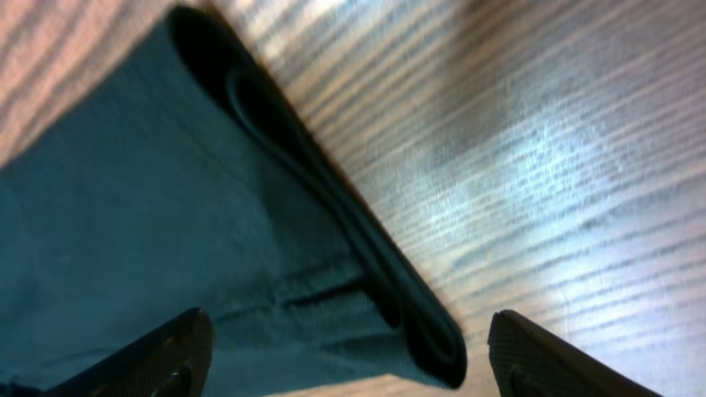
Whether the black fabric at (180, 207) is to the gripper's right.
no

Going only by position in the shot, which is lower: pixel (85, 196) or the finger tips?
the finger tips

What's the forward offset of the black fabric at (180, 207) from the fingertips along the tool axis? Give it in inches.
2.4 inches

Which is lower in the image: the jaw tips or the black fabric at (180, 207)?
the jaw tips

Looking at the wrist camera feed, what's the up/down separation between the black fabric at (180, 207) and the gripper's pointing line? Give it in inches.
0.2 inches up

